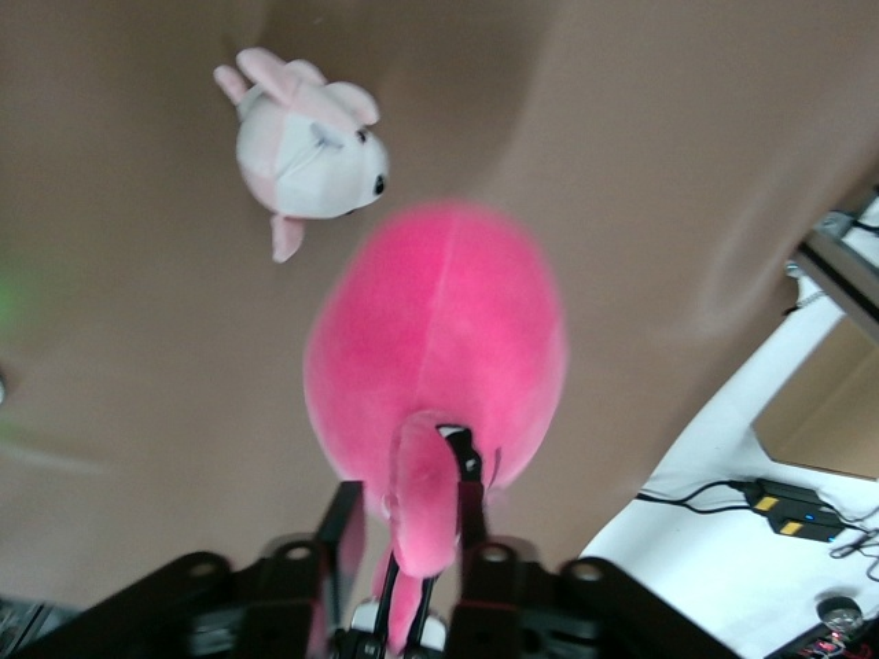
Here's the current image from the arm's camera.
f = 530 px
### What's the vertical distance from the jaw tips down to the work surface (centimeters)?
44.0 centimeters

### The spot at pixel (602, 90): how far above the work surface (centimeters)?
0.0 centimeters

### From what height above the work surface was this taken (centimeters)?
53.4 centimeters

